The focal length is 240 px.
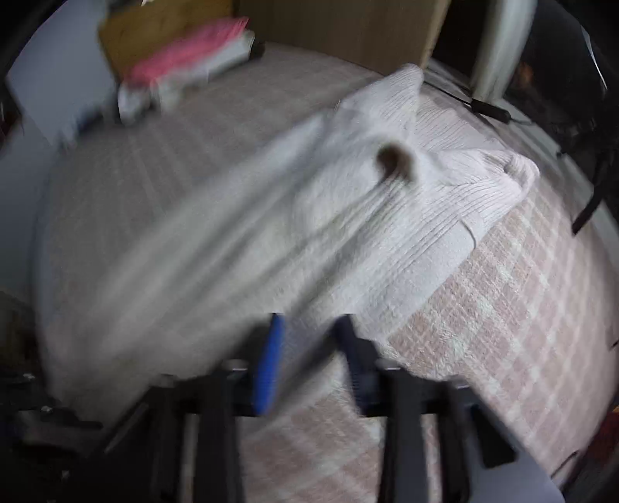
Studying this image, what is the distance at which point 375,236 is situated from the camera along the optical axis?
149mm

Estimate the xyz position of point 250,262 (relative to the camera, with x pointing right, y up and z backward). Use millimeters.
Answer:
(-36, -3, -151)

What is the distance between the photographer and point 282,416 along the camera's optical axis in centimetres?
11.7

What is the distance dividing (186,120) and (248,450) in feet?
1.192

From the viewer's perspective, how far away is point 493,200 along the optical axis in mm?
165

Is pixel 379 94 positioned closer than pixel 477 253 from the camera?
No

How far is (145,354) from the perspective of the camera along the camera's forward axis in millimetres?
132

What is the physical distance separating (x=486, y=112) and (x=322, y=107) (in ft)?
0.861

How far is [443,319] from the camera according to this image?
135 millimetres

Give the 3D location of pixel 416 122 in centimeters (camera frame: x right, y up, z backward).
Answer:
(12.6, 15.5, -22.1)

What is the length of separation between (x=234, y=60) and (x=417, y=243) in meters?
0.428

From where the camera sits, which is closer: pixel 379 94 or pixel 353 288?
pixel 353 288

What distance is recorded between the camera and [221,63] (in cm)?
28.9

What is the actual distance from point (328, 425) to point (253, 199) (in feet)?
0.521

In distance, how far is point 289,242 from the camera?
0.153 metres

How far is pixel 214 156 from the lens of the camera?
0.213 m

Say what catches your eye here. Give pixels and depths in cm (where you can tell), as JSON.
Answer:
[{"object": "bed", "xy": [522, 302]}, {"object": "sweater", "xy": [271, 217], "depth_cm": 16.1}]
